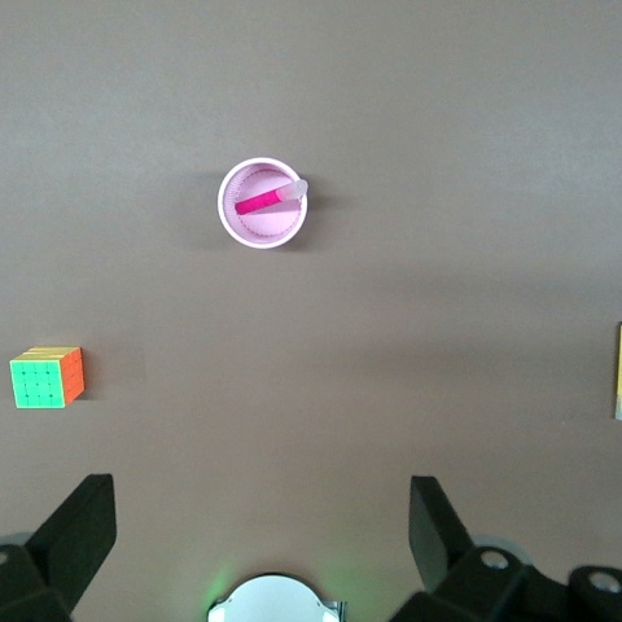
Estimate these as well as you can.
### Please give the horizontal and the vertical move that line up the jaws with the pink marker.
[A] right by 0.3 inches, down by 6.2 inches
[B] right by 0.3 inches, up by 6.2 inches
[B]

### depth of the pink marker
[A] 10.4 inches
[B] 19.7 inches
[B]

